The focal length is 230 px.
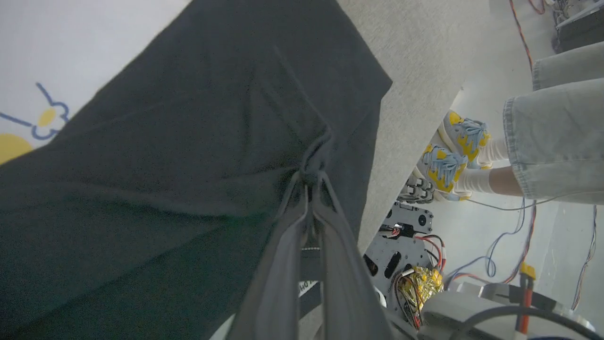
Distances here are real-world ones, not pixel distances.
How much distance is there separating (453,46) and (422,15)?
0.061 m

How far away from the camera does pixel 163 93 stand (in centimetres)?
13.9

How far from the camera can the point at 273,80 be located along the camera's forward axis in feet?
0.551

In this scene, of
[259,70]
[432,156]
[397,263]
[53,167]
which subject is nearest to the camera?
[53,167]

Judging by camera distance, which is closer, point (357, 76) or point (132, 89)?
point (132, 89)

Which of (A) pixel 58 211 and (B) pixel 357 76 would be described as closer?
(A) pixel 58 211

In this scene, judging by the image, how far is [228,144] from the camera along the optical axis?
0.504 feet

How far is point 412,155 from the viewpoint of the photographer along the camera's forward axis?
0.230m

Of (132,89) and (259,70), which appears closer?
(132,89)

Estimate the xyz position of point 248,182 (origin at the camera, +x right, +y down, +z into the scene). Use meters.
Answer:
(-0.035, 0.014, 0.158)

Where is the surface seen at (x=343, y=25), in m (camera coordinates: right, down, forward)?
(0.035, -0.112, 0.191)

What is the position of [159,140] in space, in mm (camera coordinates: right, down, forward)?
(-84, -12, 136)

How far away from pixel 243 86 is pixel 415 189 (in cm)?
44.6

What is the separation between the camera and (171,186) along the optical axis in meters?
0.140

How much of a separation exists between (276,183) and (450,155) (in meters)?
0.751

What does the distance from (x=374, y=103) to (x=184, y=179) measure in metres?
0.163

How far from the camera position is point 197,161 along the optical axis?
14.6 centimetres

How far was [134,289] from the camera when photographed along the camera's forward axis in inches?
5.16

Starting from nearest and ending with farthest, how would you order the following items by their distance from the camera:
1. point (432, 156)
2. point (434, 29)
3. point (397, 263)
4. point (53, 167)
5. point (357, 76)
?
point (53, 167) → point (357, 76) → point (434, 29) → point (397, 263) → point (432, 156)

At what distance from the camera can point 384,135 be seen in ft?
0.698

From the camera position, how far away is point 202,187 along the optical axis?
148 mm
